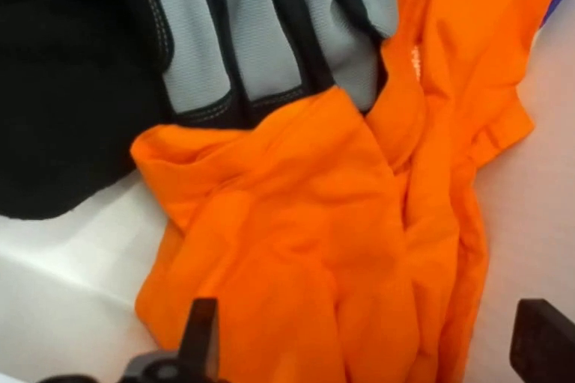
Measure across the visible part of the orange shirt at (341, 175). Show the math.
Real span ~ 13.1 cm
Edges: (159, 126), (478, 213)
Span in the image = sqrt((478 - 159)**2 + (213 - 126)**2) = 331 px
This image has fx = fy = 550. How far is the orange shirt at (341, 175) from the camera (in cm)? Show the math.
Depth = focal length * real span / span in the image = 550 * 13.1 / 331 = 21.8 cm
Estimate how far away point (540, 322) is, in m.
0.144
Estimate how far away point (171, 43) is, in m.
0.191
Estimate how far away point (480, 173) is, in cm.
25.1
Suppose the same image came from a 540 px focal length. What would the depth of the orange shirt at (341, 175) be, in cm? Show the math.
Depth = focal length * real span / span in the image = 540 * 13.1 / 331 = 21.4 cm
